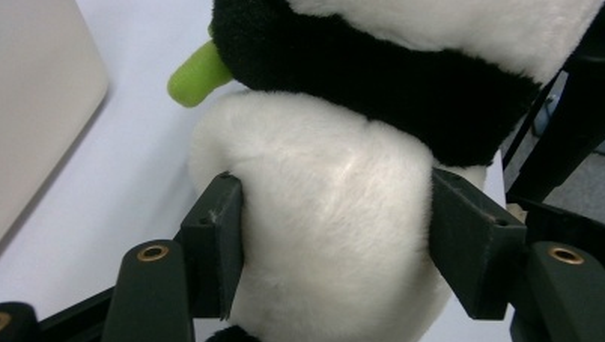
Query: Is the green stub more distant from the camera than 20 cm?
Result: No
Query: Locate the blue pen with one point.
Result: This photo doesn't show any blue pen.
